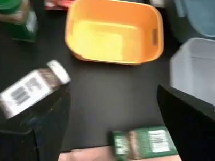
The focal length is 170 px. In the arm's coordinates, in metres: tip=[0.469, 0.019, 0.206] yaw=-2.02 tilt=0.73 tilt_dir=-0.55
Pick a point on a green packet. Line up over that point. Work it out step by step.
Green packet: at (144, 141)
Spot straight below the gripper: (91, 116)
Offset right in the picture ≈ 0.076 m
Offset up in the picture ≈ -0.037 m
Picture right, in the arm's axes = (cos(yaw), sin(yaw)) = (cos(-2.02), sin(-2.02)) = (-0.434, -0.901)
Picture up, in the arm's axes = (-sin(yaw), cos(yaw)) = (0.901, -0.434)
Move = offset right · picture right + offset up · picture up = 0.076 · (-0.434, -0.901) + (-0.037) · (0.901, -0.434) = (-0.066, -0.052) m
Target = tip + move = (0.469, 0.019) + (-0.066, -0.052) = (0.403, -0.033) m
Length of the move = √((-0.066)² + (-0.052)²) = 0.084 m
Lined up before moving (within 0.02 m)? 0.084 ≥ 0.02, so no
